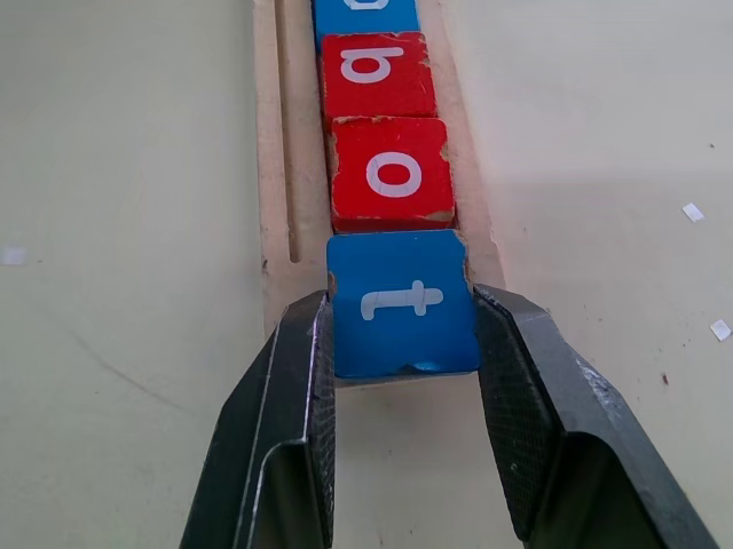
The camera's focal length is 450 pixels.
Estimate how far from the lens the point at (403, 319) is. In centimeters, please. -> 9.7
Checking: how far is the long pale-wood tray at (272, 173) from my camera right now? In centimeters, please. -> 12.6
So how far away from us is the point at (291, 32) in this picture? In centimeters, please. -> 14.3
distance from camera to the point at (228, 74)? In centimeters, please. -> 15.4
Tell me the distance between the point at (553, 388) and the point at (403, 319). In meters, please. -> 0.039
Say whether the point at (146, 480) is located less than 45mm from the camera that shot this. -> no
